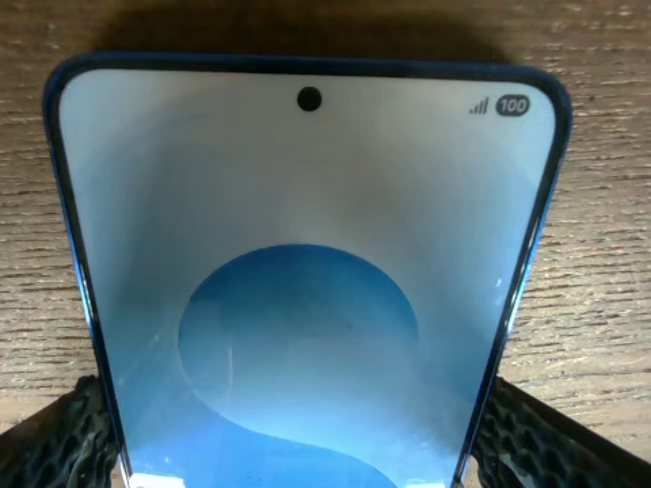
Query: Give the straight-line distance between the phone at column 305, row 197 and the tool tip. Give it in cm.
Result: Approx. 5.1 centimetres.
